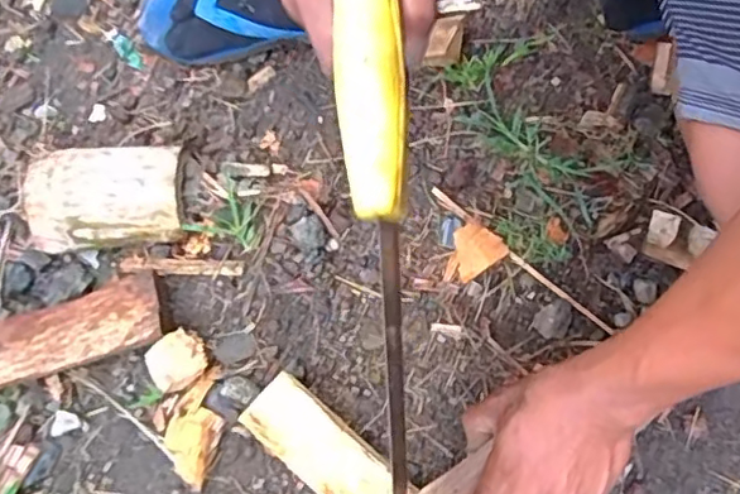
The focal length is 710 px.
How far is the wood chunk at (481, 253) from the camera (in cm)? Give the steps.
Opposite edges: (444, 280), (502, 239)
True size ~ 6.2 cm
Apparent size = sqrt((502 - 444)**2 + (280 - 239)**2) = 71 px
Depth = focal length * true size / apparent size = 710 * 6.2 / 71 = 62.0 cm
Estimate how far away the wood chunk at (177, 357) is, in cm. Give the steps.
Opposite edges: (150, 379), (203, 342)
True size ~ 5.2 cm
Apparent size = sqrt((203 - 150)**2 + (379 - 342)**2) = 65 px
Depth = focal length * true size / apparent size = 710 * 5.2 / 65 = 56.8 cm
